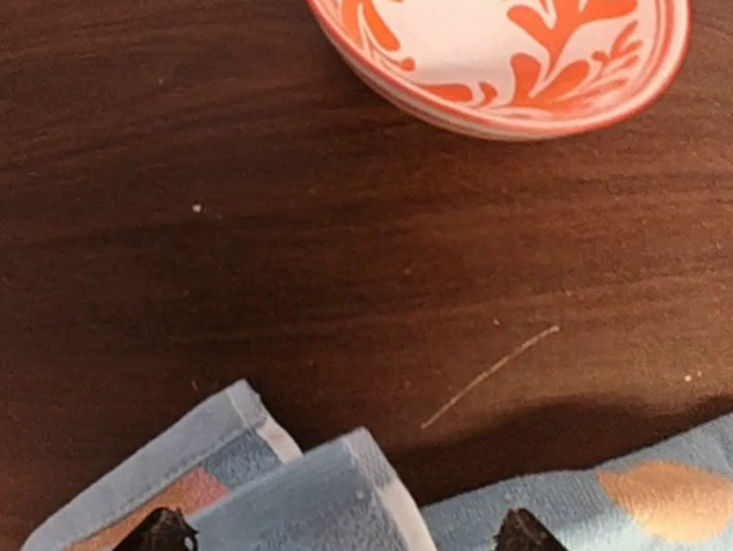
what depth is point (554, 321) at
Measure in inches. 6.8 in
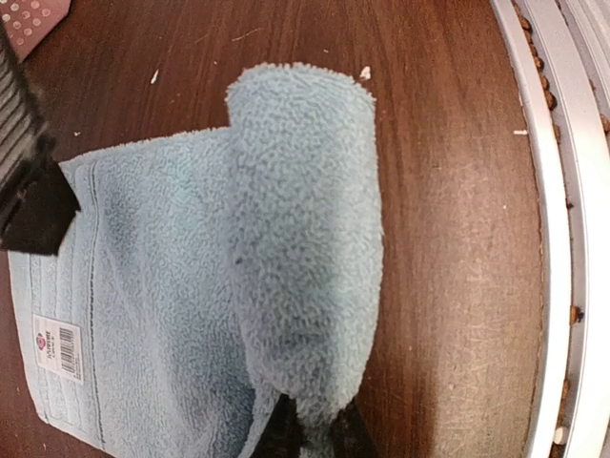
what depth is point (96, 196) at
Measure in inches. 5.1 in
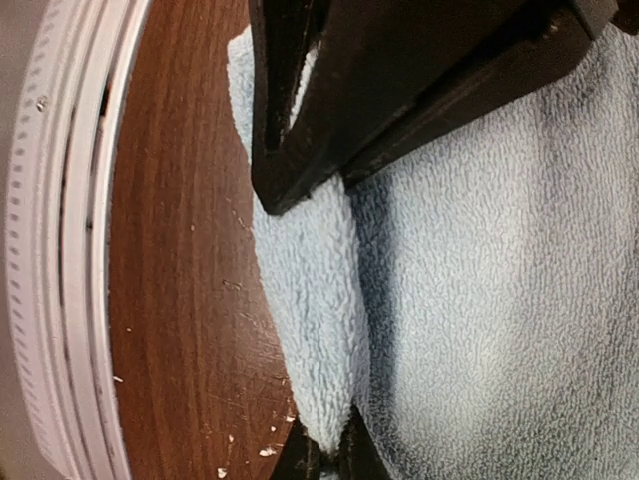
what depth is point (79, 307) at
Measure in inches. 5.6 in
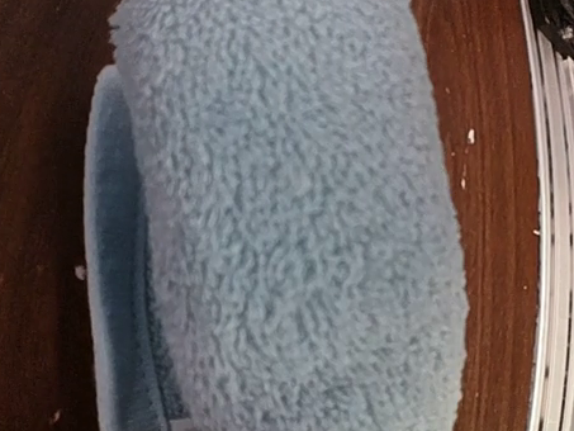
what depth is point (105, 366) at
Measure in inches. 3.1 in
